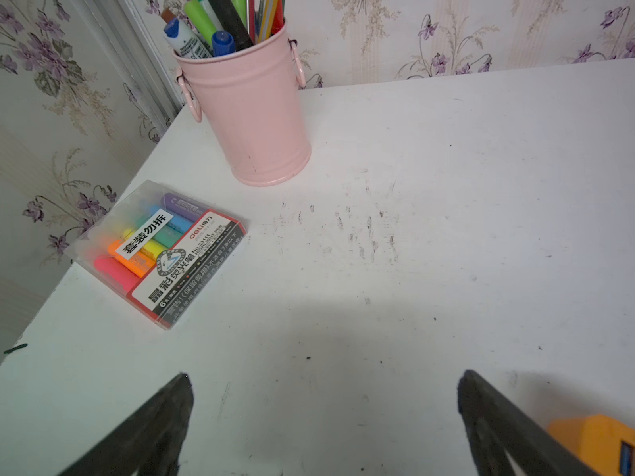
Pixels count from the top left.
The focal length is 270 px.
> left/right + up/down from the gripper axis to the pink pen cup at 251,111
It's 6.8 cm to the left and 7.3 cm up.
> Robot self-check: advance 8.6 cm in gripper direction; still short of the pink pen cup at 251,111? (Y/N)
Y.
